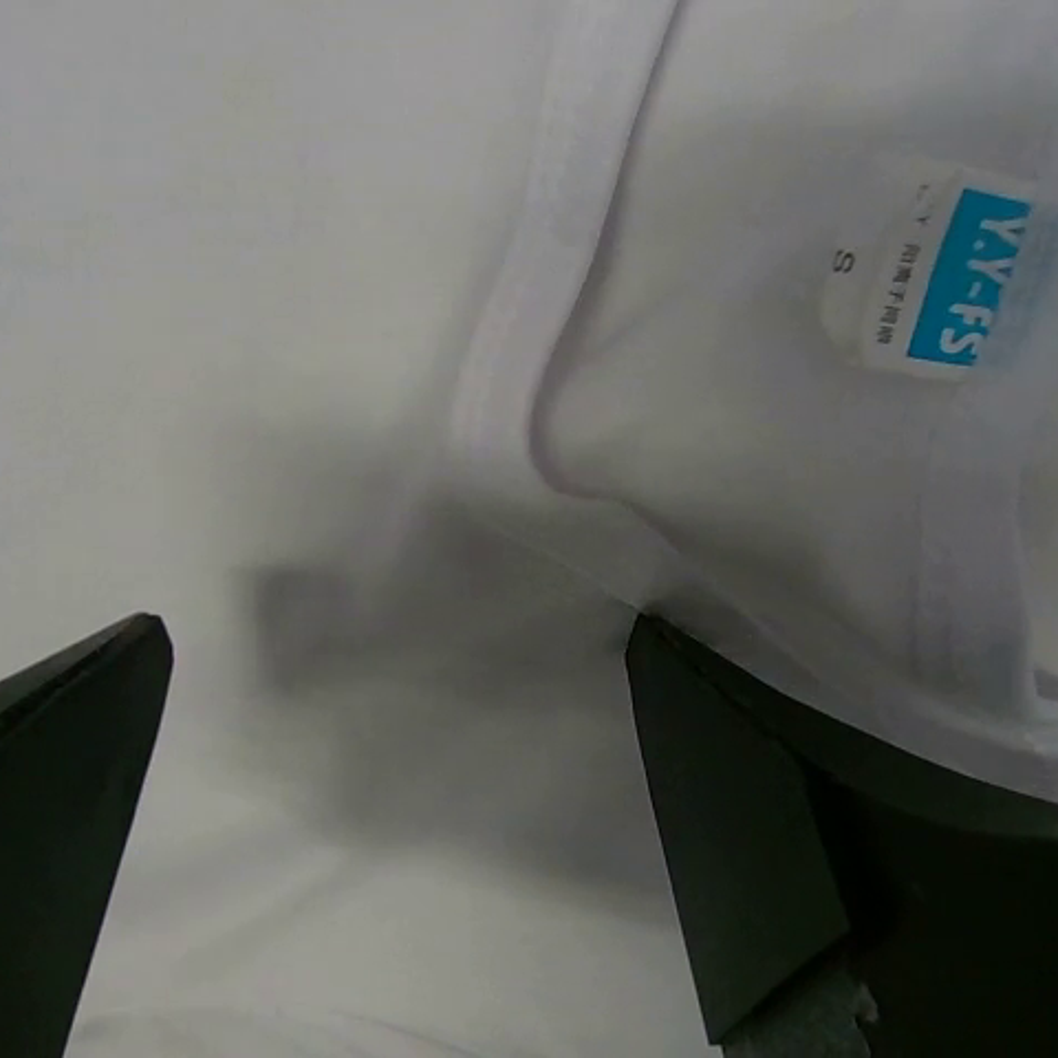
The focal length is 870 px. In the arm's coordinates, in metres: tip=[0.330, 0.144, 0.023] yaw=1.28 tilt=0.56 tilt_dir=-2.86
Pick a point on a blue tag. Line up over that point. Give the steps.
Blue tag: pixel (986, 232)
Spot straight below the gripper: (422, 605)
Offset right in the image ≈ 0.078 m
Offset up in the image ≈ 0.068 m
Image right, in the arm's axes = (cos(yaw), sin(yaw)) = (cos(1.28), sin(1.28)) = (0.287, 0.958)
Image up, in the arm's axes = (-sin(yaw), cos(yaw)) = (-0.958, 0.287)
Move = offset right × image right + offset up × image up = 0.078 × (0.287, 0.958) + 0.068 × (-0.958, 0.287) = (-0.043, 0.094) m
Target = tip + move = (0.330, 0.144) + (-0.043, 0.094) = (0.287, 0.238) m
Length of the move = √((-0.043)² + 0.094²) = 0.103 m
Lined up to begin with (within 0.02 m)? 0.103 ≥ 0.02, so no
